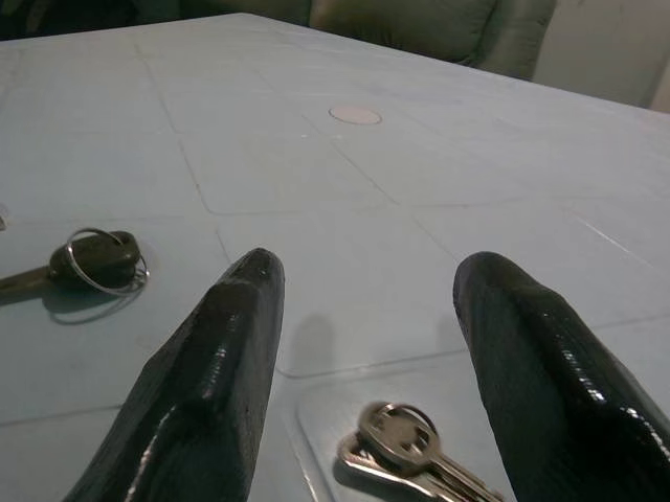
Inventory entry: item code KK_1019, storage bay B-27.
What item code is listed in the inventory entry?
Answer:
KK_1019
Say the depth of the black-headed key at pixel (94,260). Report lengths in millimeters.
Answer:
153
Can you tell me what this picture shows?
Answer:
Your two glossy dark gripper fingers extend over a pale surface marked with lines, with a dark-headed key on the left, silver-coloured keys between the fingers near the bottom, and dark green padded furniture behind.
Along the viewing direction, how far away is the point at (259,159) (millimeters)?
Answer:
262
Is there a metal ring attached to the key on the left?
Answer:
Yes, a thin metal ring is looped through its head.
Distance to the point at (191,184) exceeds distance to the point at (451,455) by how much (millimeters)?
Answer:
109
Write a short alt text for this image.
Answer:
Two dark gripper fingers reach over a pale, marked surface with keys lying on it.
